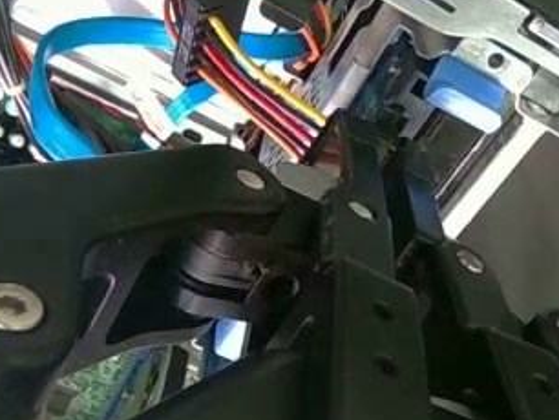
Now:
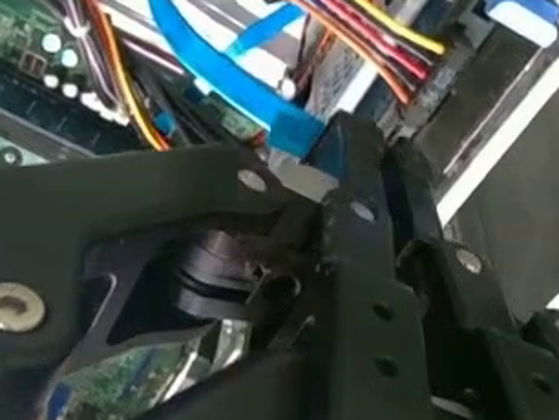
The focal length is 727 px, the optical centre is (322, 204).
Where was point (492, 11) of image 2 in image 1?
[430, 96]
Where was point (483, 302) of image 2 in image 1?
on the gripper
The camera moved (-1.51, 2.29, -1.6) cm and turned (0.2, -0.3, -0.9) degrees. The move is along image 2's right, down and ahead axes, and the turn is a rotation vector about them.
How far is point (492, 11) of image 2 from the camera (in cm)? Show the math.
Match in image 1: (430, 96)
Lens distortion: small
With the camera's turn undone = (430, 96) rotated by (-0.2, 0.3, 0.9) degrees = (436, 100)
Disparity in y = 100 - 11 = 89 px
Pixels from centre = 100 - 204 = -104 px
Depth = (focal length * move down - pixels from centre * move ahead) / disparity = (727 * 2.29 - (-104) * (-1.6)) / 89 = (1664.83 - 166.4) / 89 = 1498.43 / 89 = 16.8 cm
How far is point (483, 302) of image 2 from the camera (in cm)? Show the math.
Match in image 1: it moves with the camera, so can't triangulate
Depth by eye ~ 12.1 cm
